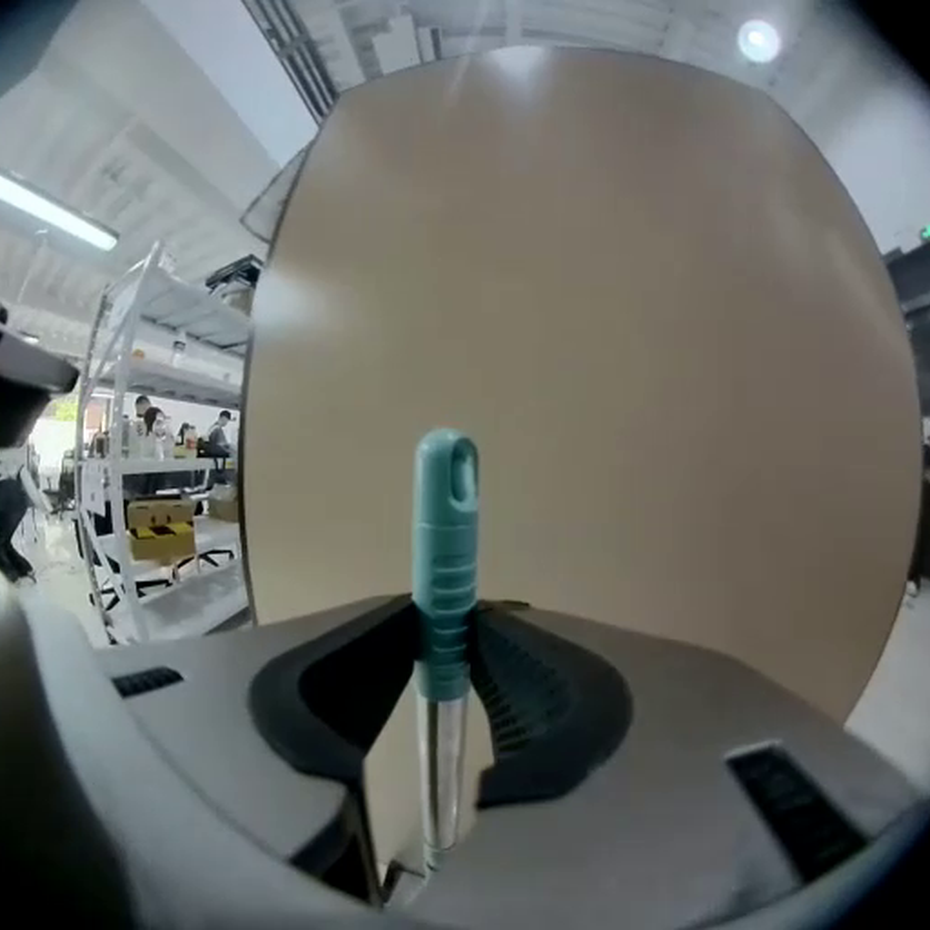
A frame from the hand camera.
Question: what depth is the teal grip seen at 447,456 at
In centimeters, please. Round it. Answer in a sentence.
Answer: Seen from the camera, the teal grip seen at 447,456 lies at a depth of 9 cm.

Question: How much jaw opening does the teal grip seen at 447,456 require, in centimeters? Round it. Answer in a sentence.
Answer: Width-wise, the teal grip seen at 447,456 comes in at 2 cm.

